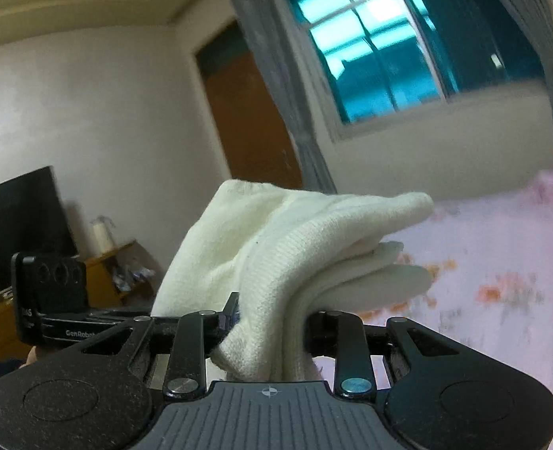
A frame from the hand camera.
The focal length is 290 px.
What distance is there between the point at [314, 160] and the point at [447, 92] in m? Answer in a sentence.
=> Between the point at [314, 160] and the point at [447, 92], the distance is 1.1 meters.
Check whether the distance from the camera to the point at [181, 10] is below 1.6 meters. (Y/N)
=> N.
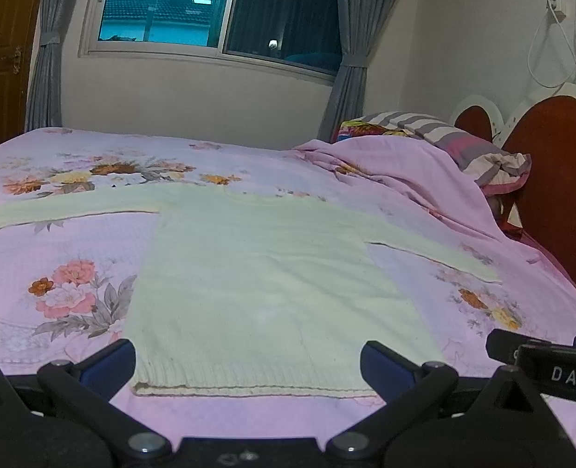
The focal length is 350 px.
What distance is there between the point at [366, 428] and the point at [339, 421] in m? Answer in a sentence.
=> Between the point at [366, 428] and the point at [339, 421], the distance is 0.2 meters.
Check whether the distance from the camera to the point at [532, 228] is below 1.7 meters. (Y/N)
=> Y.
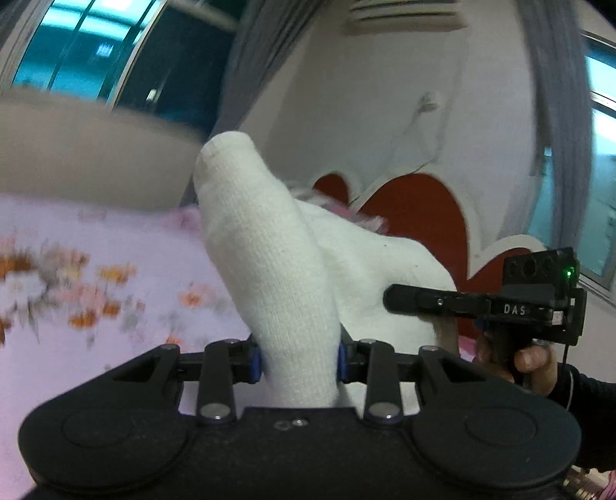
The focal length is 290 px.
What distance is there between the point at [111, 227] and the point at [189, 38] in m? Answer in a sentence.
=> Between the point at [111, 227] and the point at [189, 38], the distance is 1.5 meters.
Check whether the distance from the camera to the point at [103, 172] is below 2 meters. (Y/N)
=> Y.
